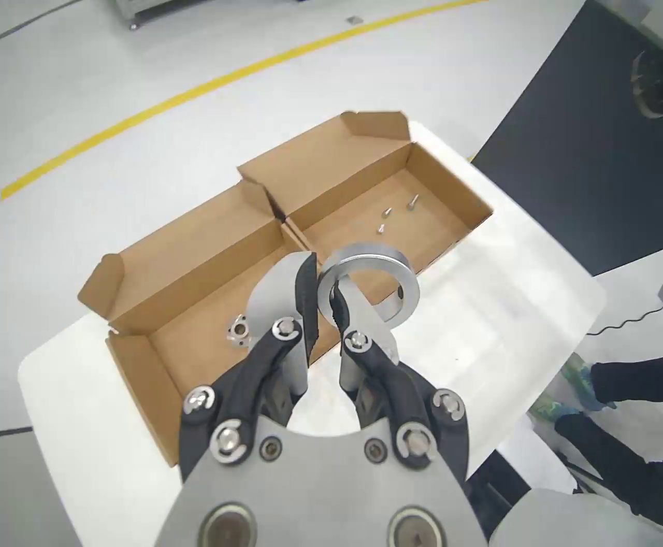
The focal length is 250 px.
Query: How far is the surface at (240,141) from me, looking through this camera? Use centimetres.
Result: 152.3 centimetres
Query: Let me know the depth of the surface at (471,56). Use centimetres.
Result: 191.7 centimetres
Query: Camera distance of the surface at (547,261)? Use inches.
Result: 19.0 inches
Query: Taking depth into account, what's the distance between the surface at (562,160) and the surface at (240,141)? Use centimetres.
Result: 160.9 centimetres
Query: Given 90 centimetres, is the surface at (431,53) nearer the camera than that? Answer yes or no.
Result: No
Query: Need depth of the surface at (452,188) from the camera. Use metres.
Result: 0.483 metres
